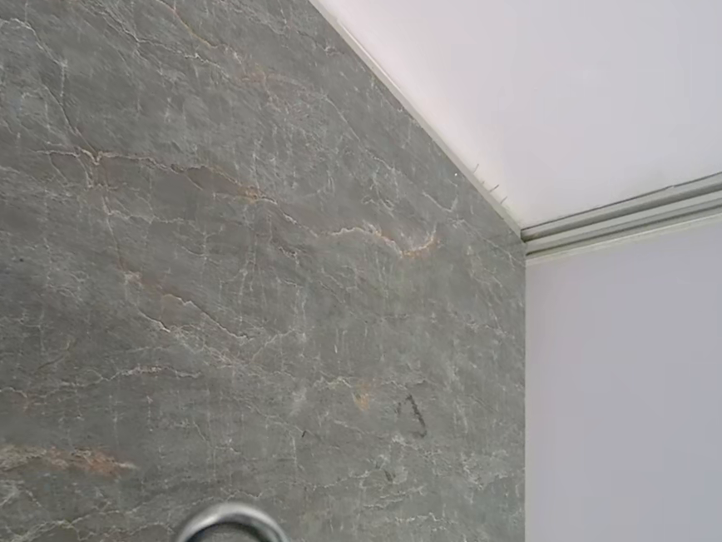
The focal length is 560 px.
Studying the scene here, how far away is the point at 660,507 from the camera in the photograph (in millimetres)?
649

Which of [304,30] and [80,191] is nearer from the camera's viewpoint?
[80,191]

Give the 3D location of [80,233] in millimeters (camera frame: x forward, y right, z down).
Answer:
(289, -156, -21)

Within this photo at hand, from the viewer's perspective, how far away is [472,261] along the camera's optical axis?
68.2 centimetres

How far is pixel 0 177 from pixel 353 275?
297 mm

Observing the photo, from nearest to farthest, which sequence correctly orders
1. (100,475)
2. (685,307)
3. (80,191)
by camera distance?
(100,475)
(80,191)
(685,307)

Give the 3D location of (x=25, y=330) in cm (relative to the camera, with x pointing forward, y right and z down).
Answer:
(25.2, -16.9, 2.7)

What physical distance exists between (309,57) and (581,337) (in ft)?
1.552

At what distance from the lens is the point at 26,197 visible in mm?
268

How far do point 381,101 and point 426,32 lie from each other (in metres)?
0.075

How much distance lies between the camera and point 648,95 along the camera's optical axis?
66.7cm

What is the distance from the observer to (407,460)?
0.503 m

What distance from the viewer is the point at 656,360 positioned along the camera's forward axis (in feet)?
2.359

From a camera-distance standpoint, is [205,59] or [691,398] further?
[691,398]

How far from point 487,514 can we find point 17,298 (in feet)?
1.658

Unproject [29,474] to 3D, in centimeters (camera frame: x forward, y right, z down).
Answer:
(23.9, -16.1, 9.3)

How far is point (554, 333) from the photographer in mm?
783

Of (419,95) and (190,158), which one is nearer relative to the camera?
(190,158)

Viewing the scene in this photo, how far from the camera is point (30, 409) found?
0.246 meters

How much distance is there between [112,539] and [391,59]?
0.500m

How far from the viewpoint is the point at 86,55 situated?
318 millimetres

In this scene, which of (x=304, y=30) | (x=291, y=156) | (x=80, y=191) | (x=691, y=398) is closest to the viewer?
(x=80, y=191)

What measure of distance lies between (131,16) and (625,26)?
17.72 inches
